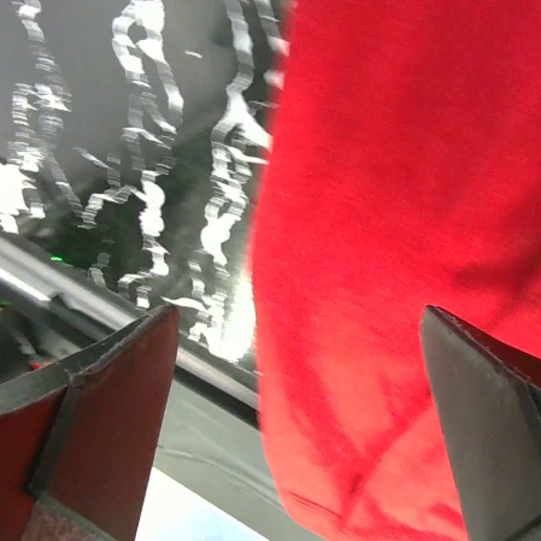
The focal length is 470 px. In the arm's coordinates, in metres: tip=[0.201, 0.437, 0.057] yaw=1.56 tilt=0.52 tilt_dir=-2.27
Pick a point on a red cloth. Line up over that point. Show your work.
Red cloth: pixel (476, 162)
Spot straight below the gripper: (340, 259)
Gap right in the image ≈ 0.043 m
Gap up in the image ≈ 0.043 m
Image right, in the arm's axes = (cos(yaw), sin(yaw)) = (cos(1.56), sin(1.56)) = (0.011, 1.000)
Image up, in the arm's axes = (-sin(yaw), cos(yaw)) = (-1.000, 0.011)
Move = gap right × image right + gap up × image up = 0.043 × (0.011, 1.000) + 0.043 × (-1.000, 0.011) = (-0.043, 0.043) m
Target = tip + move = (0.201, 0.437) + (-0.043, 0.043) = (0.158, 0.480) m
Distance to move = √((-0.043)² + 0.043²) = 0.061 m
Lined up before moving (within 0.02 m)? 0.061 ≥ 0.02, so no
